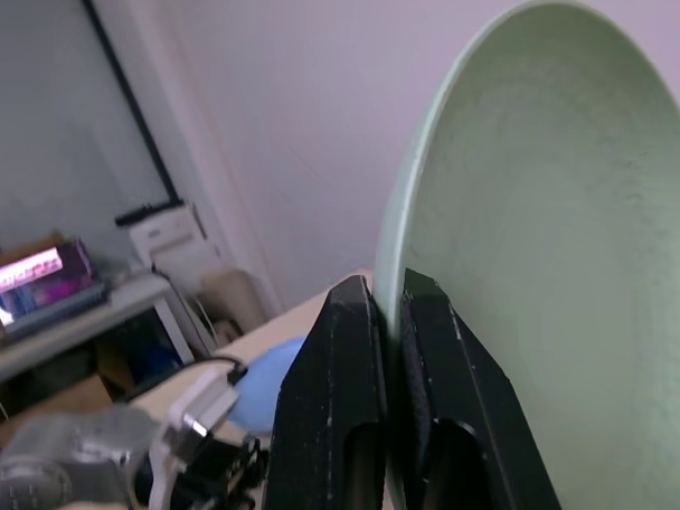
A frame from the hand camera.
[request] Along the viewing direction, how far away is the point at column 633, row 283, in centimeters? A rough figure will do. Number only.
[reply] 17
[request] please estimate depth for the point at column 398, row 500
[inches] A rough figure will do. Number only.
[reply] 3
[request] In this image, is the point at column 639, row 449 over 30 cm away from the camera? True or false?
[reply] False
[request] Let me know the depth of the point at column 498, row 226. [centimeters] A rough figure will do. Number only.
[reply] 13
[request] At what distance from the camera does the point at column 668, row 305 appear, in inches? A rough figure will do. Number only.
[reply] 7
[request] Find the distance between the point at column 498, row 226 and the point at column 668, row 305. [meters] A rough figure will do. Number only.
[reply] 0.10
